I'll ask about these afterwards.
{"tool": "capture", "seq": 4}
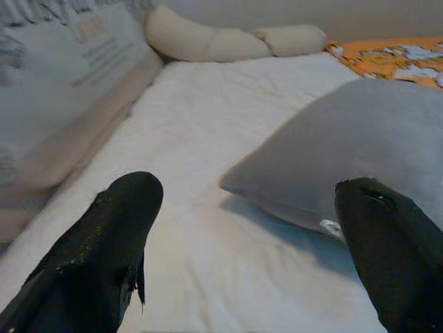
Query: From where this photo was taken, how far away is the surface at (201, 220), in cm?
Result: 42.2 cm
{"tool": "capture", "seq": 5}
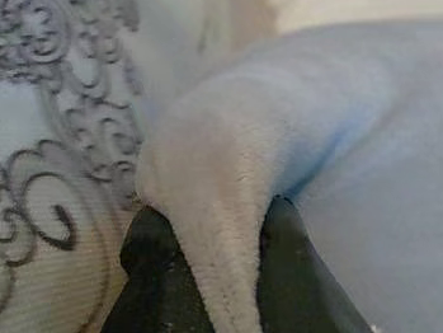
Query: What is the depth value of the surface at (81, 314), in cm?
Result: 10.6 cm
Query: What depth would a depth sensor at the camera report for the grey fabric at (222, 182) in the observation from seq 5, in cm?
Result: 7.5 cm
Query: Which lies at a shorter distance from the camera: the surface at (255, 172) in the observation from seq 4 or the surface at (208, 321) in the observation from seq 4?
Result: the surface at (208, 321) in the observation from seq 4
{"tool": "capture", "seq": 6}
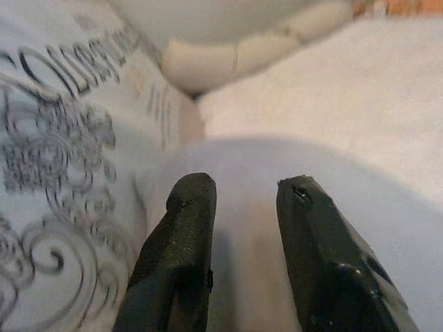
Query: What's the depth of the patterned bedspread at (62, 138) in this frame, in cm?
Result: 22.3 cm
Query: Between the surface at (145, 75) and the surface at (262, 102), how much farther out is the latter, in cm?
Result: 11.3 cm
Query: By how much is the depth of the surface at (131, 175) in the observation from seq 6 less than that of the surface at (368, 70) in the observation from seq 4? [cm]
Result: 64.4 cm
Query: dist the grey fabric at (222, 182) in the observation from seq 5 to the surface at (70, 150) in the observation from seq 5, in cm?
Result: 8.1 cm
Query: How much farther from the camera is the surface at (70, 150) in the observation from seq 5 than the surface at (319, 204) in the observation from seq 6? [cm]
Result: 6.8 cm
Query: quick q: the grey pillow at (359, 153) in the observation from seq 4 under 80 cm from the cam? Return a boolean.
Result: true
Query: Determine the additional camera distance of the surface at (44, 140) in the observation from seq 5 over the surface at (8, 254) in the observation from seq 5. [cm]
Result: 3.5 cm
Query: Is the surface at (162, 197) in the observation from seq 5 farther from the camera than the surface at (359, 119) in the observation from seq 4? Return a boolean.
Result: false
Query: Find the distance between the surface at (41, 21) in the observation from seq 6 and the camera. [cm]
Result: 32.9 cm
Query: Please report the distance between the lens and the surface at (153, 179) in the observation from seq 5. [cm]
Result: 8.2 cm
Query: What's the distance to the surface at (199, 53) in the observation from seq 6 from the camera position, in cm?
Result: 95.0 cm
